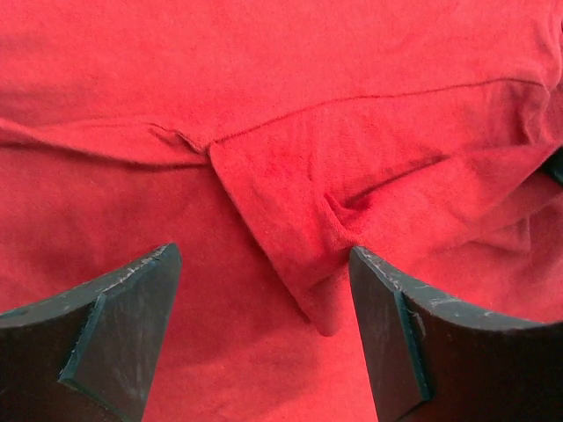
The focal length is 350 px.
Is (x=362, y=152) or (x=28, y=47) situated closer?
(x=28, y=47)

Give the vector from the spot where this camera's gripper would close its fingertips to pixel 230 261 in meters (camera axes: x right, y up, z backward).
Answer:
(-0.016, -0.006, -0.015)

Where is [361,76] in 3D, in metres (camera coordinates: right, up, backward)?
(0.046, 0.073, -0.182)

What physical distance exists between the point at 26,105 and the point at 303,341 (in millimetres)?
164

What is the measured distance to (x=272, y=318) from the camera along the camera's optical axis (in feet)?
0.563

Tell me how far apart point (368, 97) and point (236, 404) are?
6.74 inches

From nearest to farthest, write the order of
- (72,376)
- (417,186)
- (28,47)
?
1. (72,376)
2. (28,47)
3. (417,186)

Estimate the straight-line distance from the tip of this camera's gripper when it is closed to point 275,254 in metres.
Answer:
0.011

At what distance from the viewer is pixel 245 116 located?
165 mm

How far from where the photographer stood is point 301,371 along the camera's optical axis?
17.8 centimetres

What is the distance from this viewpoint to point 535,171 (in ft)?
0.639

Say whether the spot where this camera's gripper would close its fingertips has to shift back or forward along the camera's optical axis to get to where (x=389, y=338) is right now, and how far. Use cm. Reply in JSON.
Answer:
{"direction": "back", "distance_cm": 5.3}

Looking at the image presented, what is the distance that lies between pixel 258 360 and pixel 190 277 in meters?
0.054

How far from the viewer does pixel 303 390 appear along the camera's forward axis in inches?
7.05

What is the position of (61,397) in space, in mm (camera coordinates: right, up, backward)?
(-45, -39, -72)

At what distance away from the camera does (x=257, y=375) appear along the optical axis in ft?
0.561

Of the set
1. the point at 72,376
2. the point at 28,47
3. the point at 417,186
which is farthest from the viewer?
the point at 417,186

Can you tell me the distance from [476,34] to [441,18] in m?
0.027

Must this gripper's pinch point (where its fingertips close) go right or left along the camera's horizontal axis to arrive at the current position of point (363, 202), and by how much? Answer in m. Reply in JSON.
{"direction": "right", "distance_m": 0.050}

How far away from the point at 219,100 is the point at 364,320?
115mm

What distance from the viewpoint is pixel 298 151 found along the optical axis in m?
0.171

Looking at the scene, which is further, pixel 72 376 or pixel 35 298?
pixel 35 298

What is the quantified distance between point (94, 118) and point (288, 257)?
0.104m

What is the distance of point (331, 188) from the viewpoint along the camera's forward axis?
0.177 meters

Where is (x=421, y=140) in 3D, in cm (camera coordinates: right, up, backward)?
(8.2, 4.1, -19.3)

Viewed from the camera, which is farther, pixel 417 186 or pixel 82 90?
pixel 417 186

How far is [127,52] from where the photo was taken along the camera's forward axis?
0.150 metres
